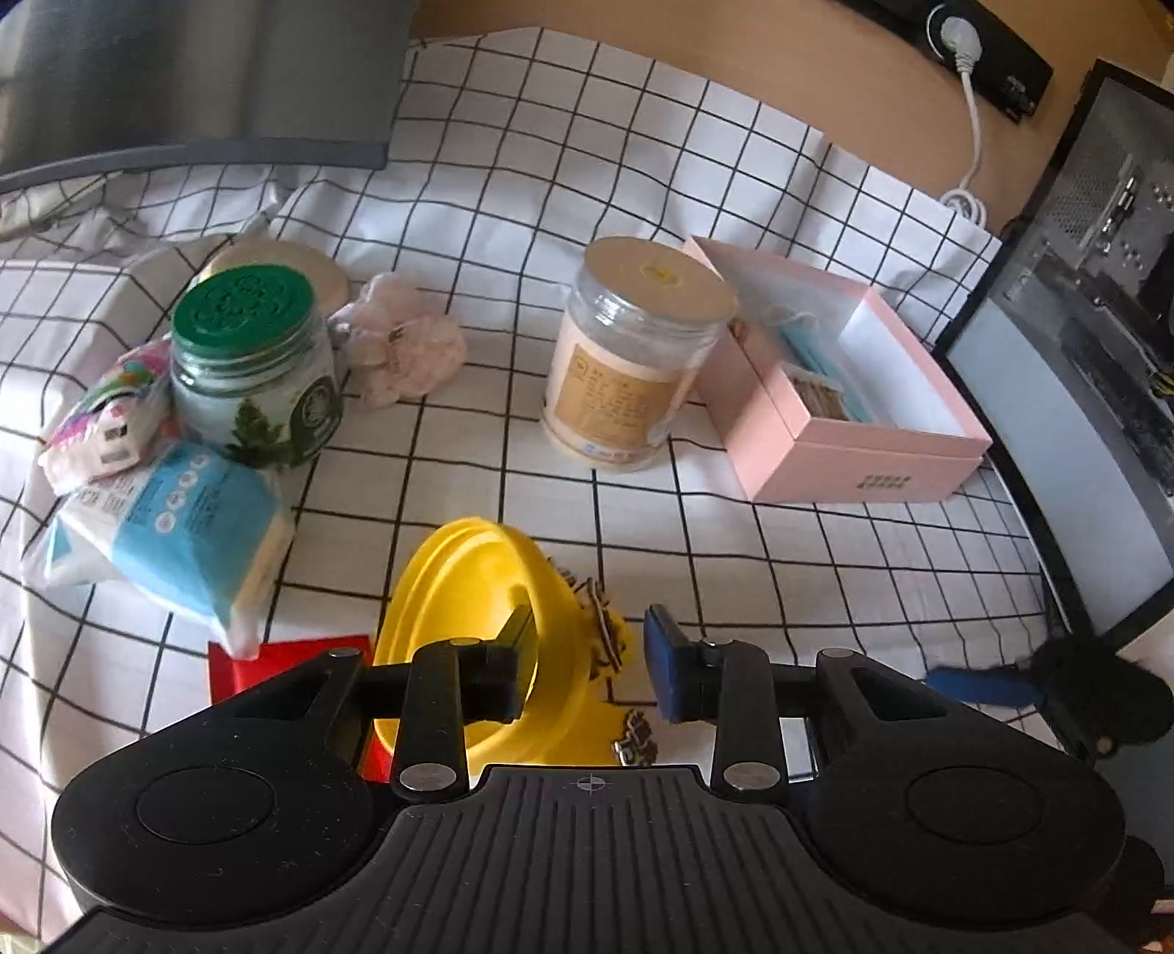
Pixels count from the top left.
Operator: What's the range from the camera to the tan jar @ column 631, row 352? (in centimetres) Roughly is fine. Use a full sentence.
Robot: Along the camera's viewing axis, the tan jar @ column 631, row 352 is 23 cm out.
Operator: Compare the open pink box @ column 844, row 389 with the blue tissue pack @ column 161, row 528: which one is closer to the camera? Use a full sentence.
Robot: From the camera's viewpoint, the closer of the open pink box @ column 844, row 389 and the blue tissue pack @ column 161, row 528 is the blue tissue pack.
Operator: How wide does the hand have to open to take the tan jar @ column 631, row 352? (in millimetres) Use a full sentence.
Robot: Side to side, the width of the tan jar @ column 631, row 352 is about 68 mm.
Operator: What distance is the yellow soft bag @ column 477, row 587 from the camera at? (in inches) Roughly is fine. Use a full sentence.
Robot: The range from the camera to the yellow soft bag @ column 477, row 587 is 7 in.
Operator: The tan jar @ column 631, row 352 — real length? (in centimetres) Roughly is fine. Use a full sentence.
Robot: In real life, the tan jar @ column 631, row 352 is about 12 cm long.
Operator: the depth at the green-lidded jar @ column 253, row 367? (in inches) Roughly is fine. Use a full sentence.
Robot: Seen from the camera, the green-lidded jar @ column 253, row 367 lies at a depth of 7 in.
